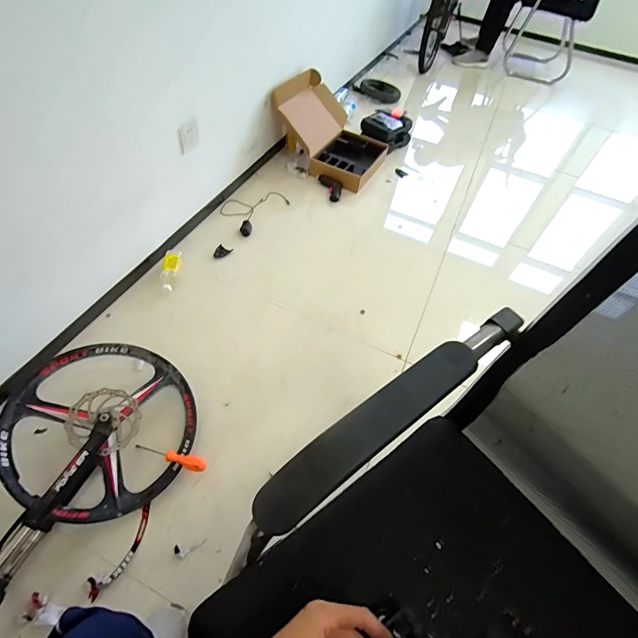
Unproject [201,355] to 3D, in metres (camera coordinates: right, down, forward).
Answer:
(-0.353, 0.108, 1.129)

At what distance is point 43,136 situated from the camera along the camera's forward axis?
78.0 centimetres

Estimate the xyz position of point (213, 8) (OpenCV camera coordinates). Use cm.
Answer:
(-31.5, -92.4, 111.2)

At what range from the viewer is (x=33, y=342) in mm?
992

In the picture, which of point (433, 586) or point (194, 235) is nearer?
point (433, 586)

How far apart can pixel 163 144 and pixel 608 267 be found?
1.211m

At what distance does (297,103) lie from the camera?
5.565ft

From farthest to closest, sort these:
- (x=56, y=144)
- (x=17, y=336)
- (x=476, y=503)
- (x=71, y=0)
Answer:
(x=17, y=336)
(x=56, y=144)
(x=71, y=0)
(x=476, y=503)

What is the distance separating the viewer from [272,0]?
1358mm

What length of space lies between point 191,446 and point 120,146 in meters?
0.823

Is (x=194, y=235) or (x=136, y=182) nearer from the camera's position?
(x=136, y=182)

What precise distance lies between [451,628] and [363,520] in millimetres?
142

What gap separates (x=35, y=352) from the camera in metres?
1.008

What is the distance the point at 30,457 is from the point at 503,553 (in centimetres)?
104.1

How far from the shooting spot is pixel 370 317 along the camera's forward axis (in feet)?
4.245

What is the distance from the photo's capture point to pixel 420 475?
1.781ft

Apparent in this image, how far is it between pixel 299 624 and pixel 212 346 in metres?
0.872

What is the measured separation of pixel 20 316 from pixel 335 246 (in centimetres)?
102.7

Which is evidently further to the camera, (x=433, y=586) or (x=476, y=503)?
(x=476, y=503)

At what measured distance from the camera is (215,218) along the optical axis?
1.467m

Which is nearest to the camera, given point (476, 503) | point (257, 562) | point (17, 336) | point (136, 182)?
point (257, 562)

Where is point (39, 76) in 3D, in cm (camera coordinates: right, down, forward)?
(-50.7, -43.9, 67.3)

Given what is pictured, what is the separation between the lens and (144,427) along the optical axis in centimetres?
96.9
